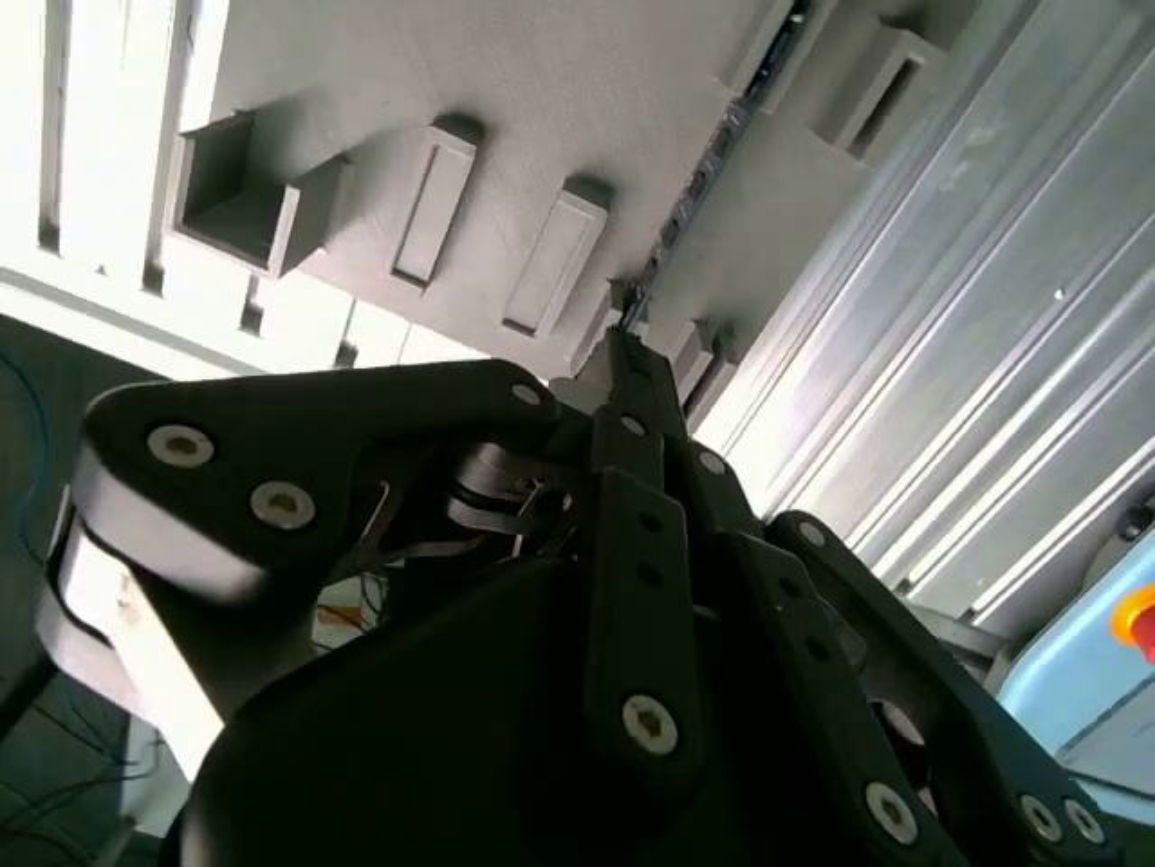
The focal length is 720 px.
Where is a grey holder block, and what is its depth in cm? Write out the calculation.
Location: (235, 226)
Opposite edges: (179, 158), (326, 227)
Apparent span = sqrt((326 - 179)^2 + (227 - 158)^2) = 162 px
True span ≈ 4.9 cm
Depth = focal length * true span / apparent span = 720 * 4.9 / 162 = 21.8 cm
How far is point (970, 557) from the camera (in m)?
0.328
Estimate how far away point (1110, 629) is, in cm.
29.9
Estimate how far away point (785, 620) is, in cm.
8.9
